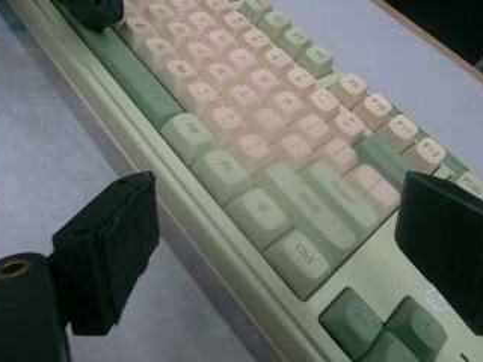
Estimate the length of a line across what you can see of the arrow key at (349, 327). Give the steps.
Actual size ≈ 1.7 cm
Edge pixels: (336, 341), (369, 308)
Apparent size = √((369 − 336)² + (341 − 308)²) = 47 px
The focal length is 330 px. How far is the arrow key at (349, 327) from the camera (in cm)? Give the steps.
Depth = focal length × actual size ÷ apparent size = 330 × 1.7 ÷ 47 = 11.9 cm
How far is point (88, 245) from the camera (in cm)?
6.2
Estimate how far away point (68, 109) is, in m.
0.164
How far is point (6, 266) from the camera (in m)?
0.063
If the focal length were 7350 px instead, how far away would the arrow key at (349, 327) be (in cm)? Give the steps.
Depth = focal length × actual size ÷ apparent size = 7350 × 1.7 ÷ 47 = 265.9 cm
